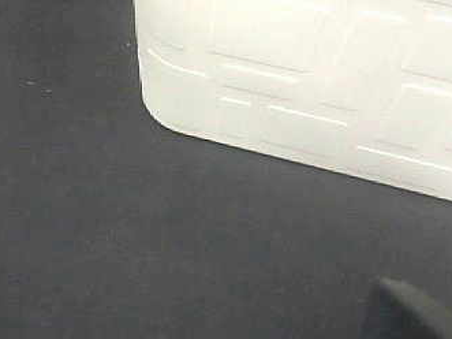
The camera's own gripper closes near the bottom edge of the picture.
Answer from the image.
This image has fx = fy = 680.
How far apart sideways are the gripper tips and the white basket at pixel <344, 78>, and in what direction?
Close to 9.6 cm to the right.
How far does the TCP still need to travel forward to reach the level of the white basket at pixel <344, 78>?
Around 19.5 cm forward.
